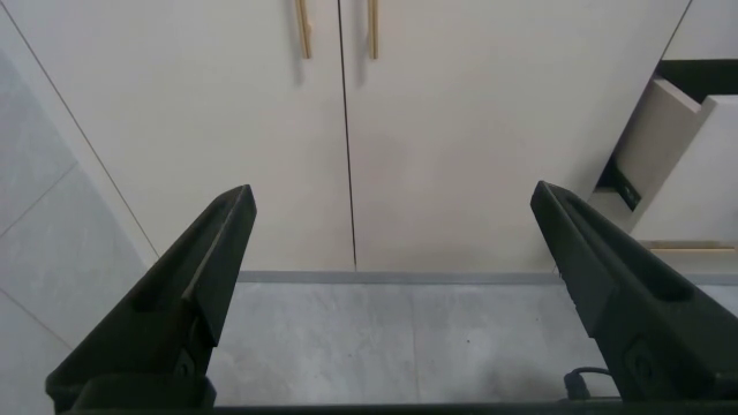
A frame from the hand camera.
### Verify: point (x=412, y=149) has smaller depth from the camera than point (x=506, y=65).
no

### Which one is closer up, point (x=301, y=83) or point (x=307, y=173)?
point (x=301, y=83)

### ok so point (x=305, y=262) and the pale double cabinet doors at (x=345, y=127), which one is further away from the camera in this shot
point (x=305, y=262)

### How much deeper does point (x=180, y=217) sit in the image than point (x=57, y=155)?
12.7 centimetres

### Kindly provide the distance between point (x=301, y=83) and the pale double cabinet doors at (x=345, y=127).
8.9 centimetres

